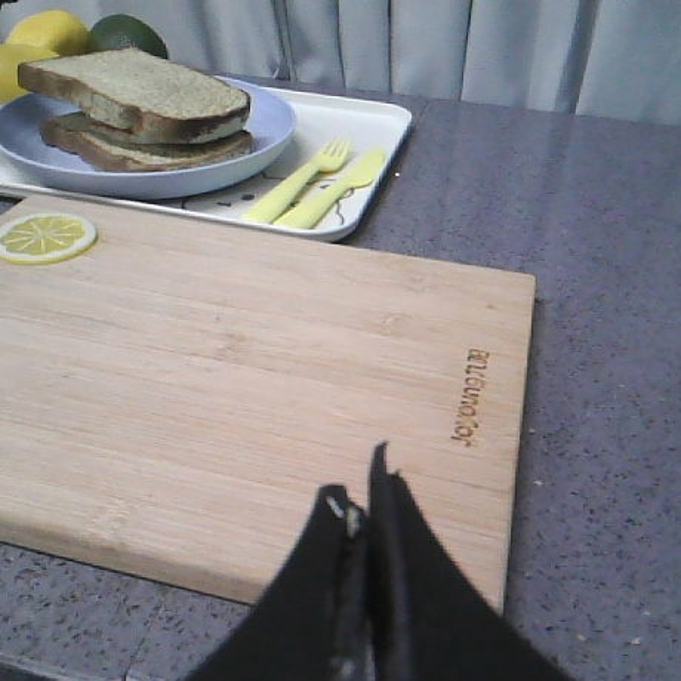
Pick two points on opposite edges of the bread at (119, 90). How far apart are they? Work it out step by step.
True size: about 15.4 cm
Opposite edges: (33, 60), (236, 131)
Size in the image = sqrt((236 - 33)^2 + (131 - 60)^2) = 215 px
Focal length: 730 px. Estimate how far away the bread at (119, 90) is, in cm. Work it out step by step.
Distance from the camera = focal length * true size / size in the image = 730 * 15.4 / 215 = 52.3 cm
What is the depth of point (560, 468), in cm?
32.6
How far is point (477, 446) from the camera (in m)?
0.31
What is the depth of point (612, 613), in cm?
26.7
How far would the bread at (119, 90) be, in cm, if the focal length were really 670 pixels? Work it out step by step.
Distance from the camera = focal length * true size / size in the image = 670 * 15.4 / 215 = 48.0 cm
